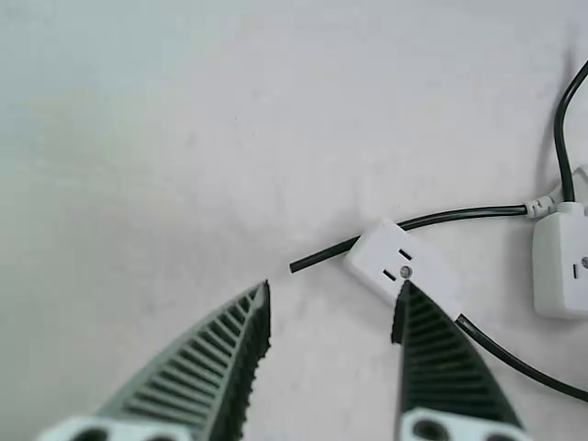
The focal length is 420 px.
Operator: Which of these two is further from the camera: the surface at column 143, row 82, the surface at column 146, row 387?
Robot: surface at column 143, row 82
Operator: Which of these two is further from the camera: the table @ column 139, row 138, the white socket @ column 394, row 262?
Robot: table
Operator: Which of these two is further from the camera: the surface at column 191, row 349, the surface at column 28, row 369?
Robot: surface at column 28, row 369
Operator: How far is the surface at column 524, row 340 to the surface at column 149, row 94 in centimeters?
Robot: 20.9
